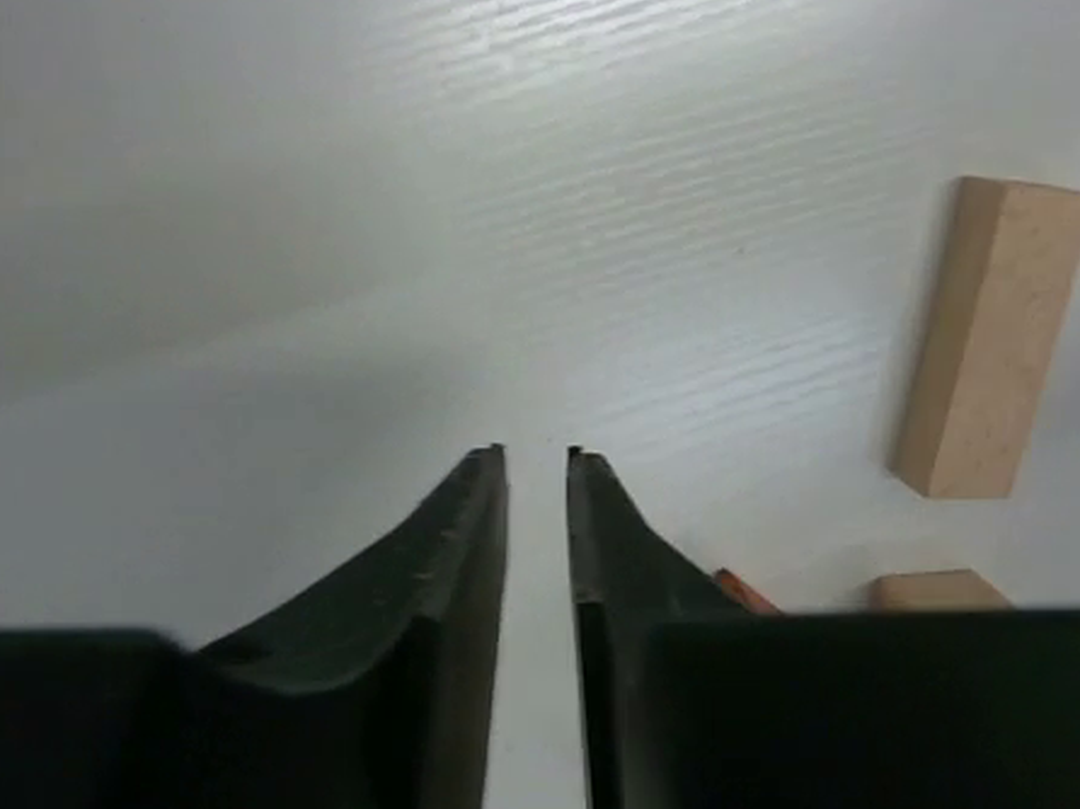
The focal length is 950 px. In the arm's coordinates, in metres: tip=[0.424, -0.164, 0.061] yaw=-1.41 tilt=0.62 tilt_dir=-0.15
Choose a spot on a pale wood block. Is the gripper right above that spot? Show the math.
Pale wood block: pixel (1015, 236)
Spot straight below the gripper: (487, 372)
Gap right in the image: about 0.115 m
Gap up in the image: about 0.026 m
Image right, in the arm's axes = (cos(yaw), sin(yaw)) = (cos(-1.41), sin(-1.41)) = (0.160, -0.987)
Image up, in the arm's axes = (-sin(yaw), cos(yaw)) = (0.987, 0.160)
Move = gap right * image right + gap up * image up = 0.115 * (0.160, -0.987) + 0.026 * (0.987, 0.160) = (0.044, -0.109) m
Target = tip + move = (0.424, -0.164) + (0.044, -0.109) = (0.468, -0.273) m
Distance to move = sqrt(0.044^2 + (-0.109)^2) = 0.118 m
Lined up (within 0.02 m)? 0.118 >= 0.02, so no
